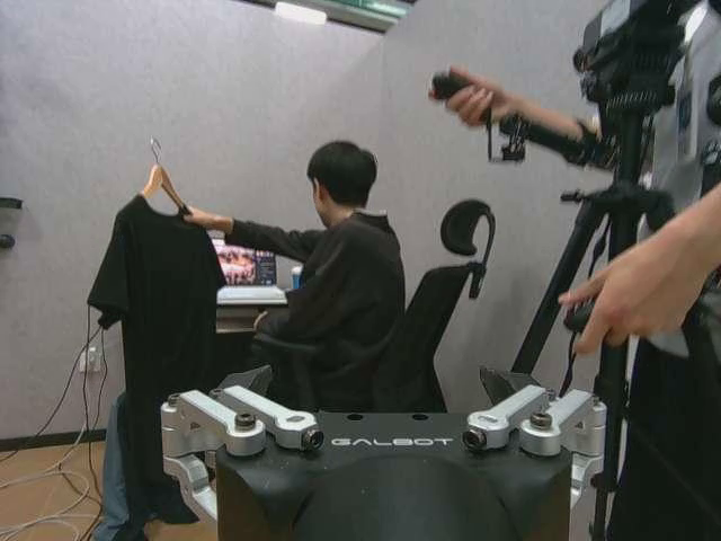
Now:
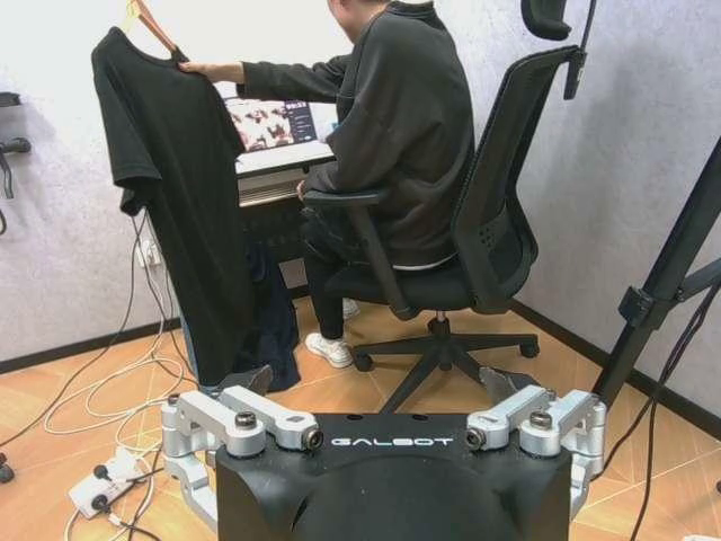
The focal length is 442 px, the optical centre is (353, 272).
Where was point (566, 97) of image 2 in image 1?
[470, 296]
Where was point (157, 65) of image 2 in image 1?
[164, 219]
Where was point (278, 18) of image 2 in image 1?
[265, 184]
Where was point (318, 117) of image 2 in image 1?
[280, 267]
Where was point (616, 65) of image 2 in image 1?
[513, 278]
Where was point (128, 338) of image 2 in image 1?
[41, 445]
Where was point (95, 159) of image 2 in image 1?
[70, 265]
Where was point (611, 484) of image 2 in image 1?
out of view
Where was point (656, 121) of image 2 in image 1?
hidden
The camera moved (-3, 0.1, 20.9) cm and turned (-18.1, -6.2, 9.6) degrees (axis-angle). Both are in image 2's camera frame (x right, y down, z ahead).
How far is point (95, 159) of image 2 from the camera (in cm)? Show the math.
Match in image 1: (70, 265)
Lens distortion: small
Corrected for the turn = (70, 265) rotated by (18.1, 6.2, -9.6) degrees = (115, 169)
Shift in x = 115 - 95 = 20 px
Pixels from centre = 115 - 353 = -238 px
Depth = (focal length · move right - pixels from centre · move ahead) / shift = (442 · (-3) - (-238) · 20.9) / 20 = (-1326 - (-4974.2)) / 20 = 3648.2 / 20 = 182.4 cm
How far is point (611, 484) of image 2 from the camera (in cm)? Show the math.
Match in image 1: out of view, so can't triangulate
Estimated depth ≈ 104.8 cm
